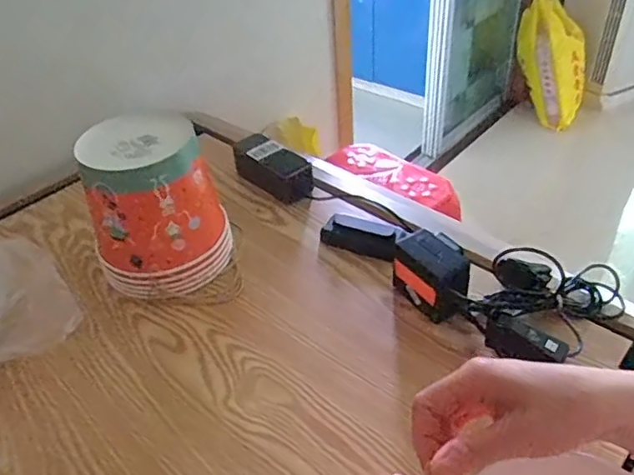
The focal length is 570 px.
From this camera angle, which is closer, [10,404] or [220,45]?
[10,404]

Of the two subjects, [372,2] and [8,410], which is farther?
[372,2]

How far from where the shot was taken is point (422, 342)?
605mm

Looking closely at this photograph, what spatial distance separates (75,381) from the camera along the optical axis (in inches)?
22.94

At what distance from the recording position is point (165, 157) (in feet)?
1.969

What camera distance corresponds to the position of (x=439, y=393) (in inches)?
13.60

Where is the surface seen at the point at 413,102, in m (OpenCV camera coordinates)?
(0.427, -0.597, 2.518)

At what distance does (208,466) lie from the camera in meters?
0.509

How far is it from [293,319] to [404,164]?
58.2cm

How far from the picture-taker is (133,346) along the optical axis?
2.021 feet

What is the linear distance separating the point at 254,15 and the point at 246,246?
28.72 inches

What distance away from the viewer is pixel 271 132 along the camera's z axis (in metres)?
1.332

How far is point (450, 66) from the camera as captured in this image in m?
2.112

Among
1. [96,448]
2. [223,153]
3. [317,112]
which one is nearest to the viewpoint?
[96,448]

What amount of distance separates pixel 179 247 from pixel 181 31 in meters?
0.730

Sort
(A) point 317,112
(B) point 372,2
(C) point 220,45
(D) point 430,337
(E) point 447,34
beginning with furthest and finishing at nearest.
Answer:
1. (B) point 372,2
2. (E) point 447,34
3. (A) point 317,112
4. (C) point 220,45
5. (D) point 430,337

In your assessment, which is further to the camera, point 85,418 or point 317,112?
point 317,112

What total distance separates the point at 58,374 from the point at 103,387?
0.172 ft

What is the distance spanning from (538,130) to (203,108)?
1561 millimetres

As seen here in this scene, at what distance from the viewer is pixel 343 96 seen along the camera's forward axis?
1479 millimetres

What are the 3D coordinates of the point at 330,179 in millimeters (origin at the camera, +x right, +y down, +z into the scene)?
(21, -87, 849)

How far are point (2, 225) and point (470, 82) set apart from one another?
1830 millimetres

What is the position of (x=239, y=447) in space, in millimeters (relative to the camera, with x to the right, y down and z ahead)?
(-71, 193, 522)
